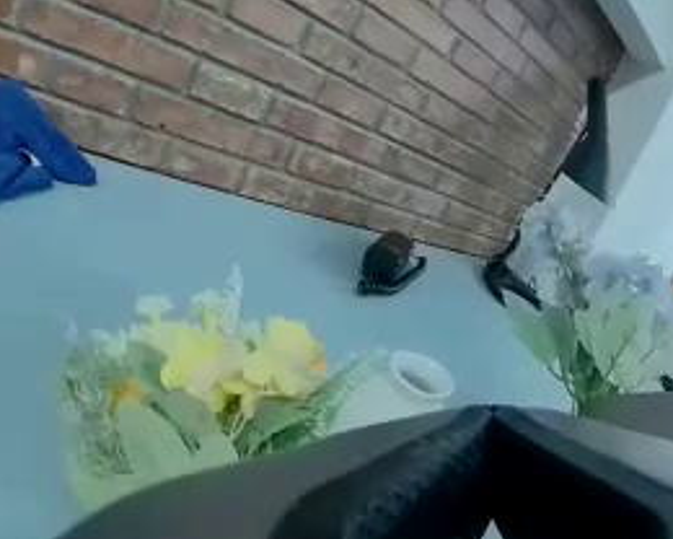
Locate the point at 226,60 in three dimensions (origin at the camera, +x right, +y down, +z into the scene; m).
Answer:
(-0.168, -0.280, 0.524)

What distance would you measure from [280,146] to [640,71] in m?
0.868

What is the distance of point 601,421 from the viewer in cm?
16.3

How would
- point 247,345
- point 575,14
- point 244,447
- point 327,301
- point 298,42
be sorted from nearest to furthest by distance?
point 244,447 → point 247,345 → point 327,301 → point 298,42 → point 575,14

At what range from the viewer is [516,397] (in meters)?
0.438

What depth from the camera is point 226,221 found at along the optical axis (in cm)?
55.7

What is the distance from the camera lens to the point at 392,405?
0.633ft

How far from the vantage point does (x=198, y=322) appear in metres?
0.260

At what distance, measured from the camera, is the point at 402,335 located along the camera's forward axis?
1.567ft

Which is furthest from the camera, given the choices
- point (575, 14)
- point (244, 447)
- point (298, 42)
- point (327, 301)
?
point (575, 14)

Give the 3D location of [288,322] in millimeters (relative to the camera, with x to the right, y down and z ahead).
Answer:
(-32, 35, 273)

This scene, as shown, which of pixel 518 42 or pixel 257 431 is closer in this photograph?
pixel 257 431

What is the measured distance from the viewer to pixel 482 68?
64.8 cm

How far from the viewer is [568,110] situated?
77.6 centimetres

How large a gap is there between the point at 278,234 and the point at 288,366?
0.382m

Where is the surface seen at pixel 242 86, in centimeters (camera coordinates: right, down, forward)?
(-14.8, -25.5, 55.1)

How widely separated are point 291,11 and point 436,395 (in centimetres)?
54.5

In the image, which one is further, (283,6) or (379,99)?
(379,99)

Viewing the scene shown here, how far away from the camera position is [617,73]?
2.414ft

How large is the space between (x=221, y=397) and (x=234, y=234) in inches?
13.85

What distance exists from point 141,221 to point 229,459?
35.4 centimetres

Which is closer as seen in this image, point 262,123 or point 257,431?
point 257,431

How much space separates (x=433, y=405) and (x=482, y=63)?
681 mm
